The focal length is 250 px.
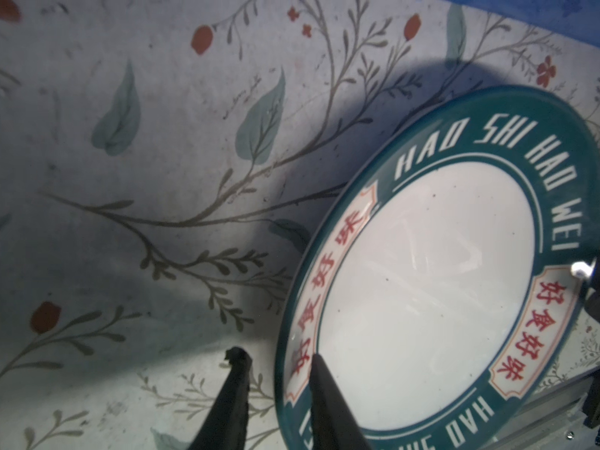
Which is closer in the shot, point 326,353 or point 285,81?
point 285,81

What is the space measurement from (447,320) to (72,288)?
0.591 feet

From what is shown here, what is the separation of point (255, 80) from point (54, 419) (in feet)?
0.456

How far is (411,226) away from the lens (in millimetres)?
123

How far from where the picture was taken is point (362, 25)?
0.097 meters

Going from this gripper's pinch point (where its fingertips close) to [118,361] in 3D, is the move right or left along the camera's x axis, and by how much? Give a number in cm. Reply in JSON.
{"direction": "left", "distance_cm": 6.1}

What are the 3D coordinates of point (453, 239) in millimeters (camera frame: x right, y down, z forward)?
(78, 7, 137)

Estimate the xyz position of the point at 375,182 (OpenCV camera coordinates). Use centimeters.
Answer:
(2.6, -1.4, 9.2)

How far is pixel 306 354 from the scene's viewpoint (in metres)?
0.107

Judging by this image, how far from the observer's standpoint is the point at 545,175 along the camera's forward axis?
14.0 centimetres

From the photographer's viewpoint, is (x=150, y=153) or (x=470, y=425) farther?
(x=470, y=425)

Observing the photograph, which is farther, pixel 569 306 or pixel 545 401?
pixel 545 401

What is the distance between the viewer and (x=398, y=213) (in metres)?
0.117

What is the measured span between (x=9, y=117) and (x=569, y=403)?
1.550 ft

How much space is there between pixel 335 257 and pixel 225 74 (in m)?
0.073

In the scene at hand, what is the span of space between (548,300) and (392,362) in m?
0.111

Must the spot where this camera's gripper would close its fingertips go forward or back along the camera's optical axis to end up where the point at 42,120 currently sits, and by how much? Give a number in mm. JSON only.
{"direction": "back", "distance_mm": 28}

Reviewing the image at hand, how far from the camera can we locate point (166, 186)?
83 mm

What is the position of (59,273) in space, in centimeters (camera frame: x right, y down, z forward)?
(-8.0, 1.5, 7.7)

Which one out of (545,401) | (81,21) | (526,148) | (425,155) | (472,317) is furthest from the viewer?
(545,401)

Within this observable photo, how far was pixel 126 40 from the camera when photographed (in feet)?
0.229

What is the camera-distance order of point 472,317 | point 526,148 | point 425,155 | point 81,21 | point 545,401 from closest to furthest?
1. point 81,21
2. point 425,155
3. point 526,148
4. point 472,317
5. point 545,401

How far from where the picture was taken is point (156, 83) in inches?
2.96

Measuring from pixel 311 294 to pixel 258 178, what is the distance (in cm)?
4.6

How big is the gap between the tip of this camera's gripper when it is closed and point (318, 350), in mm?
28

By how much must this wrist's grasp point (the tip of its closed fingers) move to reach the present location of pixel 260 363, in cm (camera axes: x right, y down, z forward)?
(-1.0, 1.0, 2.4)

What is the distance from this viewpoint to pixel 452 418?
171 millimetres
